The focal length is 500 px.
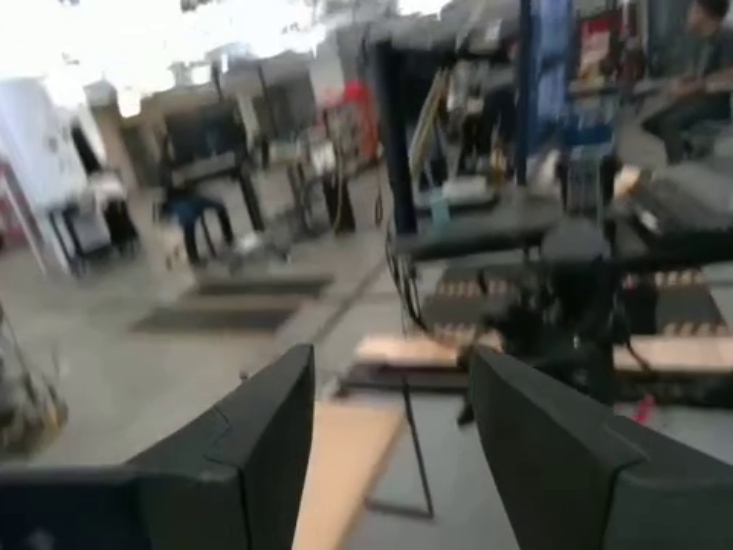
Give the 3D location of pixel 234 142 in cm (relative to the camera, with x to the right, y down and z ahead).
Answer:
(-117.3, -116.8, 434.2)

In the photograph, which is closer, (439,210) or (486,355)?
(486,355)

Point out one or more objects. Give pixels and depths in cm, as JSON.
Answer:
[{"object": "shelf", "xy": [353, 443], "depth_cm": 47.1}]

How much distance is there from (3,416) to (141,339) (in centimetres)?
89.6

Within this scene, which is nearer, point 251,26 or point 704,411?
point 704,411

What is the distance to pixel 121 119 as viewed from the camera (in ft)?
14.747

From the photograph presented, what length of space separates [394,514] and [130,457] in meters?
2.042

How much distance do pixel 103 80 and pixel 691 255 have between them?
4.763 m

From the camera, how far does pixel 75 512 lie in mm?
35

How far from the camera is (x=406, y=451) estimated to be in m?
0.655

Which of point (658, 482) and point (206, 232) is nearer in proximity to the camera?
point (658, 482)

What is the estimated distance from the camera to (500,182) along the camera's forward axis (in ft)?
4.058

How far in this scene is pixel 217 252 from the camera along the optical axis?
4624 millimetres

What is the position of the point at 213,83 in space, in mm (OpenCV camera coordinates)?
(-1365, -1700, 4340)

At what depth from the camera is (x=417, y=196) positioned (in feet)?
3.744

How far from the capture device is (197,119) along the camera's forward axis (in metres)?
4.189

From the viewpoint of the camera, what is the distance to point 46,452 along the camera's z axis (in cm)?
234.6

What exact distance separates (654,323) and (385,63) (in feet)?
2.145
